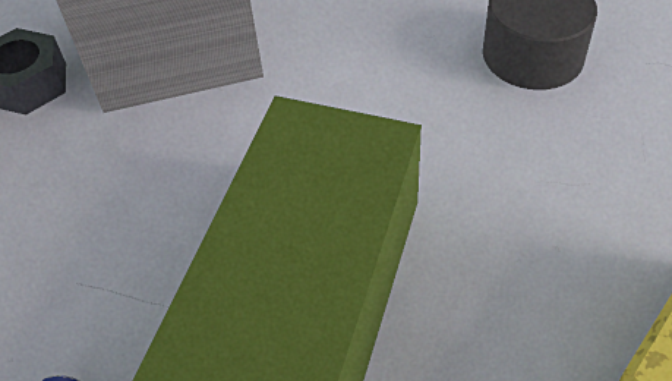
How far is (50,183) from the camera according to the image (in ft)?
0.812

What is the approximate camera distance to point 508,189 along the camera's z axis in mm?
236

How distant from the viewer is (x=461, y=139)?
0.249 m

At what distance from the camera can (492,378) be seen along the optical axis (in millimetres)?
201

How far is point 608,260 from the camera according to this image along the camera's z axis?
220 mm

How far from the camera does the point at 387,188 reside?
0.195 meters
